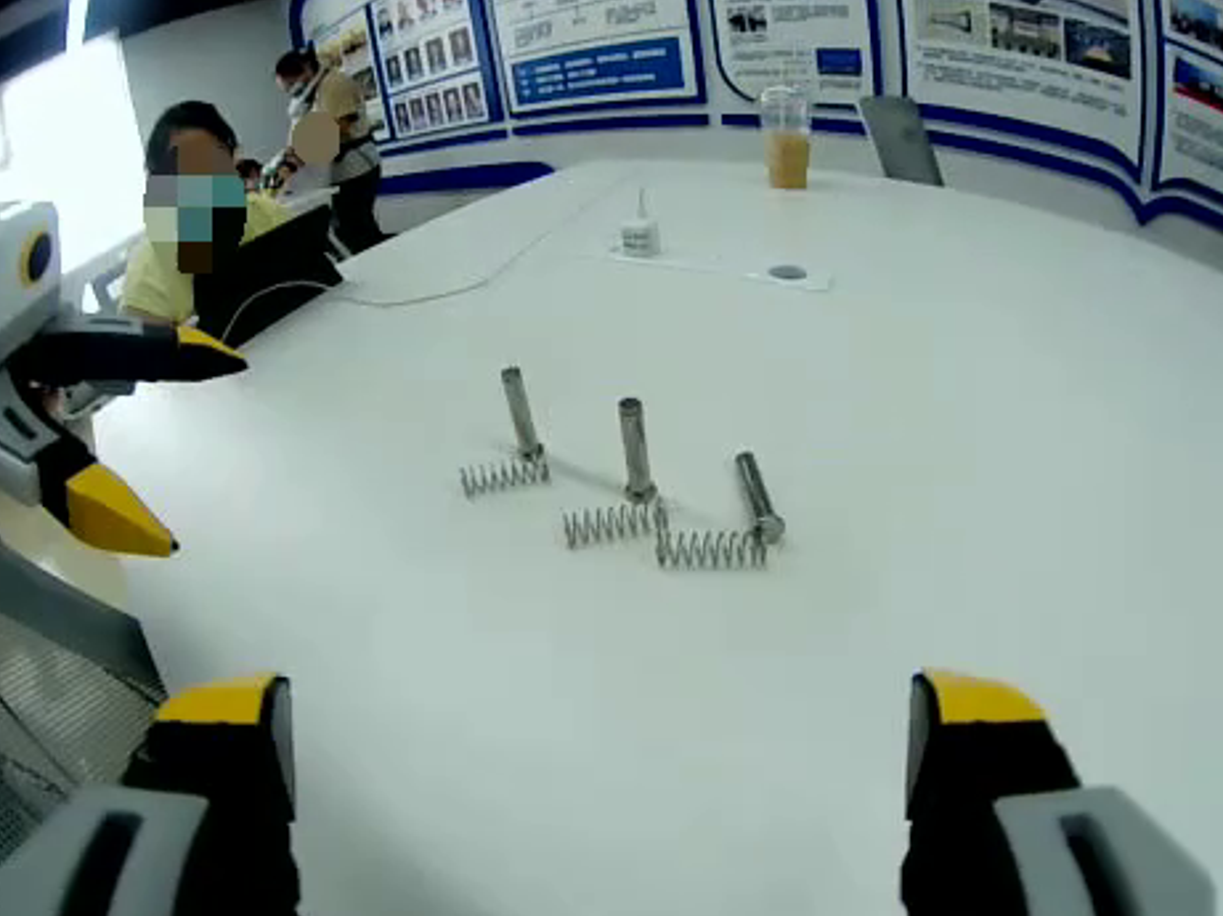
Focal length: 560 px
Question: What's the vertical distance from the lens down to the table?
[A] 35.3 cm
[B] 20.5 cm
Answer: B

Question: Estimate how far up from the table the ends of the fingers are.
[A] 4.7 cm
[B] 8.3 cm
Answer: B

